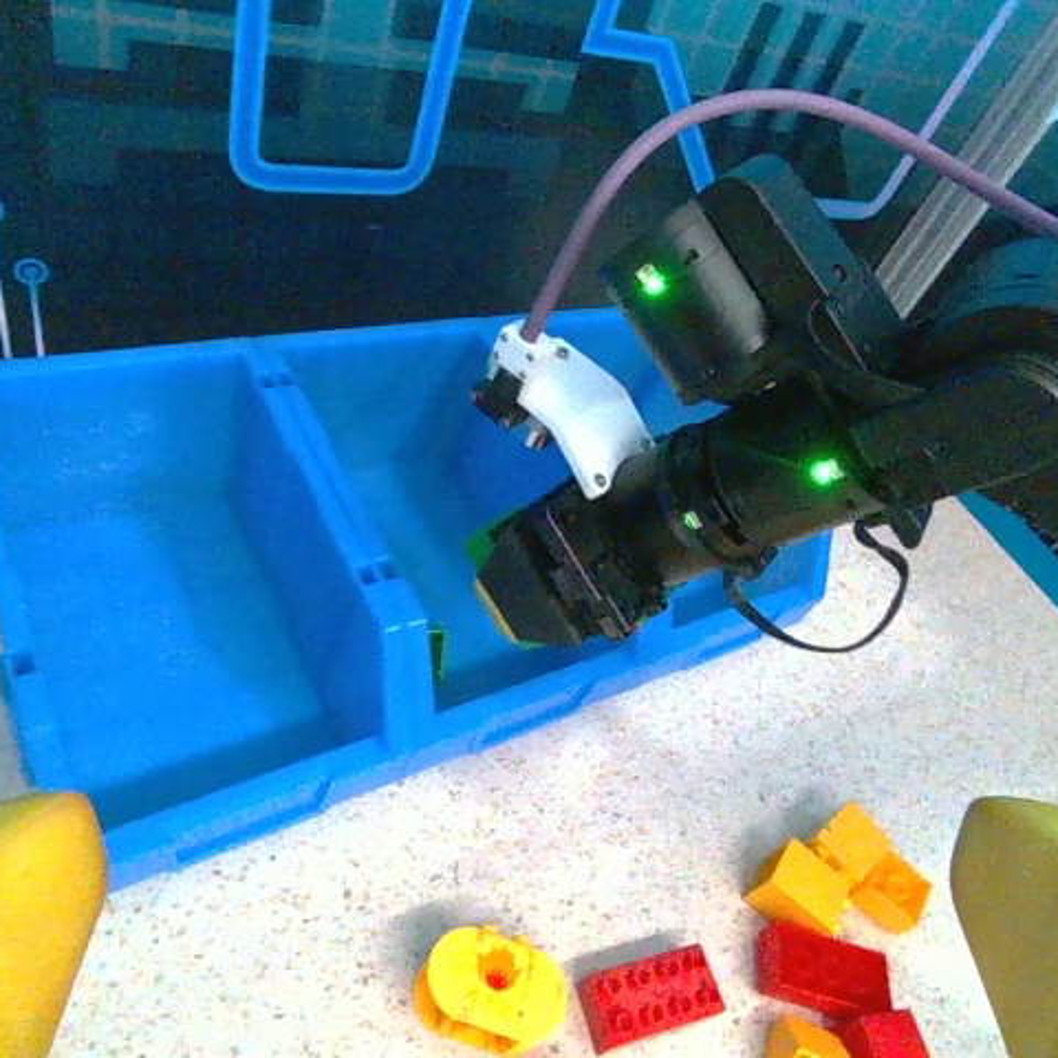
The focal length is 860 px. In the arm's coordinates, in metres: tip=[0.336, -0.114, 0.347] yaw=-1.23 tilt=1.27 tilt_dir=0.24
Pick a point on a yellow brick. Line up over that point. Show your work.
Yellow brick: at (803, 891)
Going straight down, the gripper lands: below the image
Offset right in the image ~ 0.250 m
Offset up in the image ~ 0.139 m
Image right, in the arm's axes = (cos(yaw), sin(yaw)) = (cos(-1.23), sin(-1.23)) = (0.334, -0.942)
Image up, in the arm's axes = (-sin(yaw), cos(yaw)) = (0.942, 0.334)
Move = offset right * image right + offset up * image up = 0.250 * (0.334, -0.942) + 0.139 * (0.942, 0.334) = (0.214, -0.189) m
Target = tip + move = (0.336, -0.114) + (0.214, -0.189) = (0.550, -0.303) m
Distance to move = sqrt(0.214**2 + (-0.189)**2) = 0.286 m
Lined up to begin with (within 0.02 m)? 0.286 >= 0.02, so no
